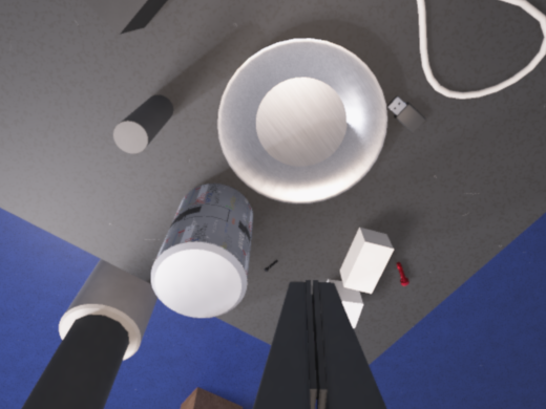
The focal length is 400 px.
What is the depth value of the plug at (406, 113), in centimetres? roughly 34.9 cm
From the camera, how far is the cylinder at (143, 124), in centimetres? roughly 28.5 cm
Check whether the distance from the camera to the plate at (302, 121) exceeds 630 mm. no
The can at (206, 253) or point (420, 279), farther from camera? point (420, 279)
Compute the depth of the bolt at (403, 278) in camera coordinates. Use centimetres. roughly 43.6 cm
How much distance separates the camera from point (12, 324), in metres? roughly 1.729 m
